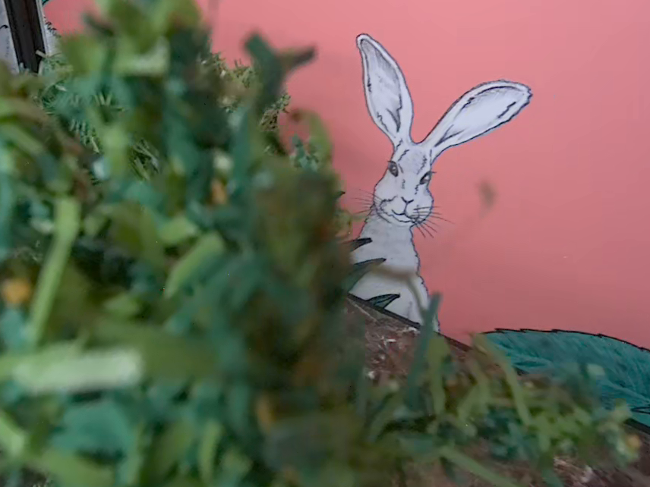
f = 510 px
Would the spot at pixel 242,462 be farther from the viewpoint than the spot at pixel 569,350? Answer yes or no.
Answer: No
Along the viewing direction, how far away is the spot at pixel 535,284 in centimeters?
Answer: About 58 cm.
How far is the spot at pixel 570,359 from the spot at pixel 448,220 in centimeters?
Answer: I get 20 cm.
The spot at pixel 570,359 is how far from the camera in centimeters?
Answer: 61 cm, roughly.
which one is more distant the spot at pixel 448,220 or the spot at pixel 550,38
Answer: The spot at pixel 448,220 is farther.
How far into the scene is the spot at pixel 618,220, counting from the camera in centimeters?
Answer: Its depth is about 51 cm.
